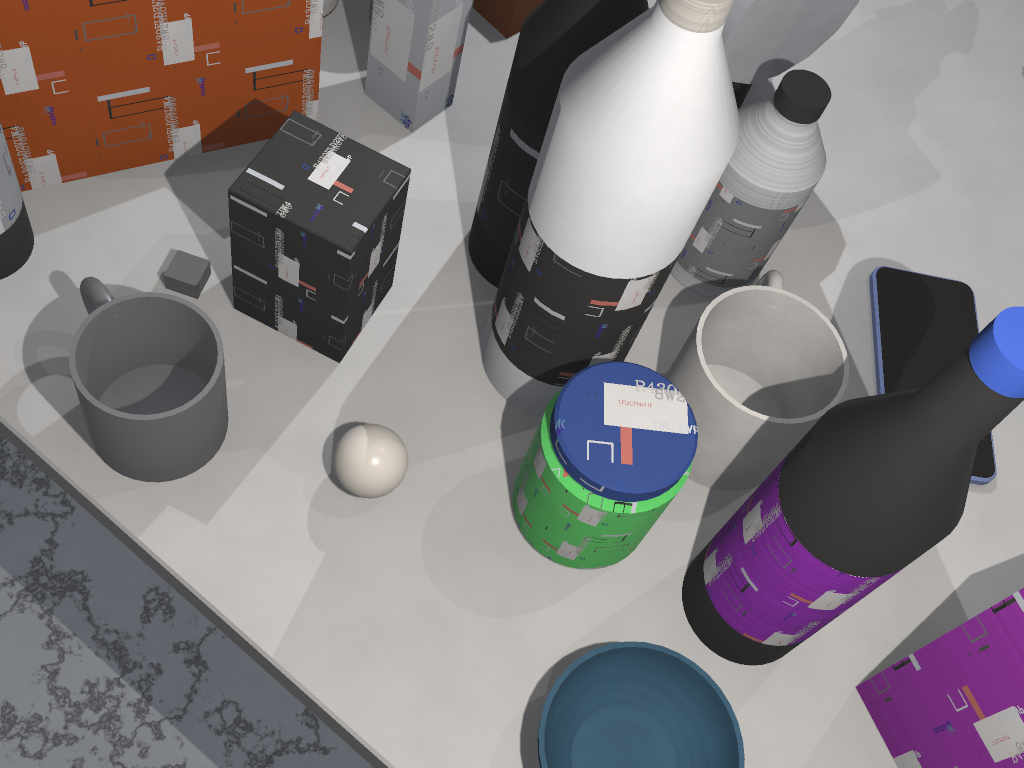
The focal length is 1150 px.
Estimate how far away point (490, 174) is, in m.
0.695
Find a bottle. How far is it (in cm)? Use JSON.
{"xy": [612, 197], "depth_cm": 53.4}
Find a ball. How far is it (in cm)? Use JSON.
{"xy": [370, 460], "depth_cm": 63.7}
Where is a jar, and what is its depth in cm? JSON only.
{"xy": [604, 464], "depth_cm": 58.3}
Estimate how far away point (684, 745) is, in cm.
62.5
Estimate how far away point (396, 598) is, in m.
0.644
